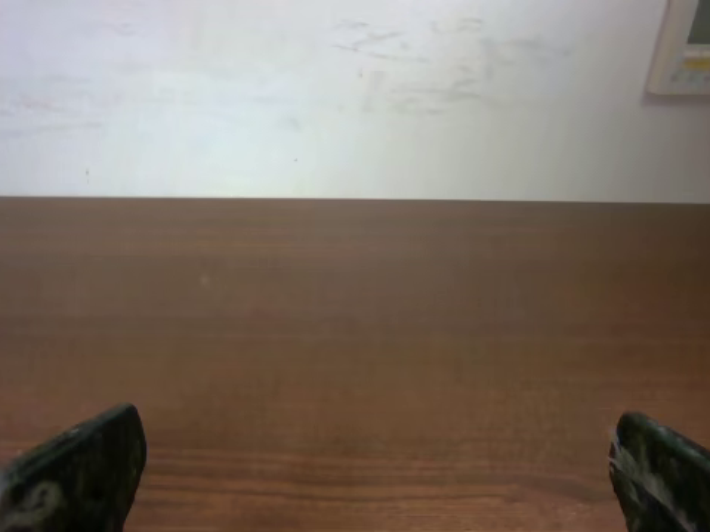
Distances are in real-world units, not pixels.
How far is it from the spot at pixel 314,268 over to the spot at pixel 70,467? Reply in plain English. I get 16.0 in.
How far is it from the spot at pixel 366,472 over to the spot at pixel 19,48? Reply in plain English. I get 23.3 in.
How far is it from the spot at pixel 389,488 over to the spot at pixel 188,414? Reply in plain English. I get 5.6 in.
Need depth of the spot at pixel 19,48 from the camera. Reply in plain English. The spot at pixel 19,48 sits about 21.7 in away.
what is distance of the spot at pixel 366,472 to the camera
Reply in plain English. 11.1 in from the camera.
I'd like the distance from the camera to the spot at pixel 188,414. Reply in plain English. Around 12.6 in.
